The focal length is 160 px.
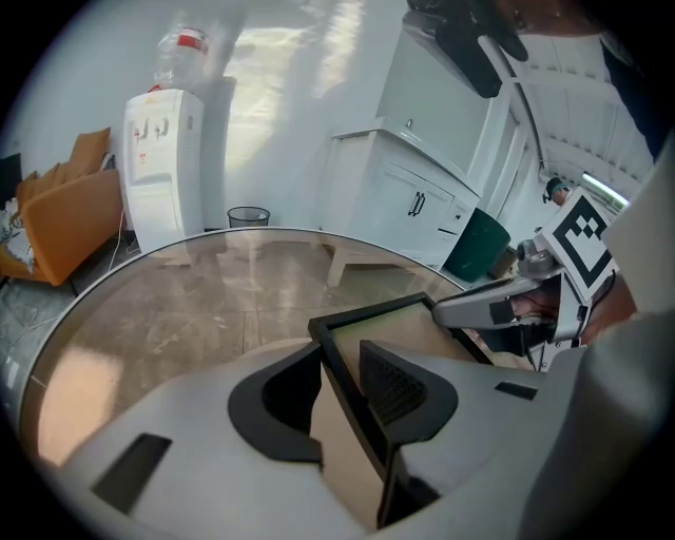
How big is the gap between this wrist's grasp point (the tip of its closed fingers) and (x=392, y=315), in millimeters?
61

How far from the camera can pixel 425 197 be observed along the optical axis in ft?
2.47

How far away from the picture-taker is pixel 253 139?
0.71 m

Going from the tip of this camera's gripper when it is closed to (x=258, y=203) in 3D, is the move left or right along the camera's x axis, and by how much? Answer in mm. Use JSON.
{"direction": "left", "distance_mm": 533}

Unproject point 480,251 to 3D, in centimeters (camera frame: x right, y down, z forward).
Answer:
(136.8, -14.4, 122.4)

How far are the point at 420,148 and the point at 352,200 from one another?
1.257ft

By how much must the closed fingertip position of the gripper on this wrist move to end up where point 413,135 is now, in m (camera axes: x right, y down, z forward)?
(0.303, -0.592, 0.394)

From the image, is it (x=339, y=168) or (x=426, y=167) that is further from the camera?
(x=339, y=168)

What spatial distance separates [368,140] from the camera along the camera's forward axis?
52.9 cm

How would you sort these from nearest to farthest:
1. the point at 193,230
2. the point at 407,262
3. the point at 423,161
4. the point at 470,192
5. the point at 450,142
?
1. the point at 407,262
2. the point at 423,161
3. the point at 193,230
4. the point at 470,192
5. the point at 450,142

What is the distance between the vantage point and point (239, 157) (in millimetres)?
739

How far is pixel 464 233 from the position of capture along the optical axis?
4.119 ft

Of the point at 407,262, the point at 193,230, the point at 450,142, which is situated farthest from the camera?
the point at 450,142

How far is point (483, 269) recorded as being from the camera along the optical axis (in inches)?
52.85

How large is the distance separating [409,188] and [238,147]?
97.5cm

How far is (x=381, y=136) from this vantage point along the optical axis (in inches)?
19.53

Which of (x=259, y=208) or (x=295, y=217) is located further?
(x=295, y=217)

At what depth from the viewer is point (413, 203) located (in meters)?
0.75

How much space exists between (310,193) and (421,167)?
0.71 m

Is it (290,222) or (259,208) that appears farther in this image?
(290,222)

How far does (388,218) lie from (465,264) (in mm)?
1262

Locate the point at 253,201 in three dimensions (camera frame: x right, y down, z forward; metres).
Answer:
(-0.555, -0.425, 0.929)

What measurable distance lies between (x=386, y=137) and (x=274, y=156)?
670 millimetres

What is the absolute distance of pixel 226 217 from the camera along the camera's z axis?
91.4cm

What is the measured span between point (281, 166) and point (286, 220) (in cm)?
37.7

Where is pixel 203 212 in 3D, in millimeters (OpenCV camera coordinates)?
(-881, -352, 819)
